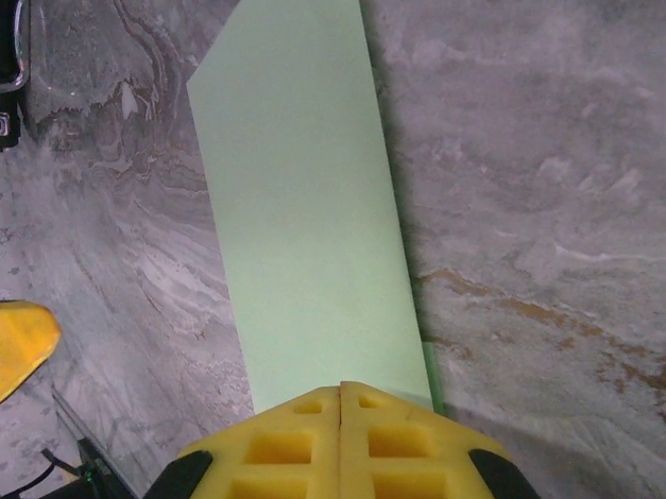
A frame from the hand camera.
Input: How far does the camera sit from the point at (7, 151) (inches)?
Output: 21.9 inches.
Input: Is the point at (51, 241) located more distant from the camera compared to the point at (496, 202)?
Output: Yes.
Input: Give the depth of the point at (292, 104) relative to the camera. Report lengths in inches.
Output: 4.9 inches.
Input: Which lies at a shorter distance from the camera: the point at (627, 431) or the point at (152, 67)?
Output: The point at (627, 431).
